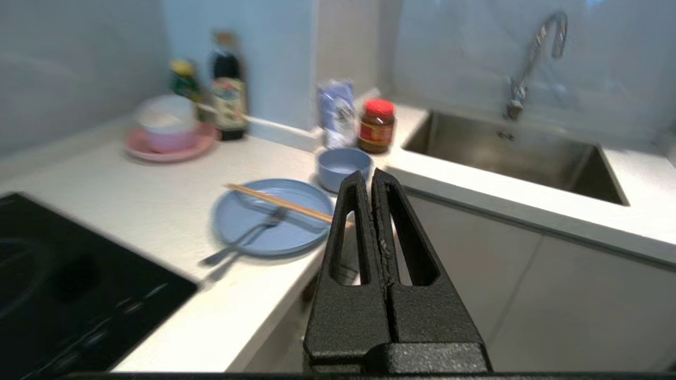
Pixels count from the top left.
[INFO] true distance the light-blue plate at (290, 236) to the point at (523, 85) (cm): 100.1
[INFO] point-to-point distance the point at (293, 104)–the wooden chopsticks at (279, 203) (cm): 33.0
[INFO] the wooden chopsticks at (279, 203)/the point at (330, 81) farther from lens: point at (330, 81)
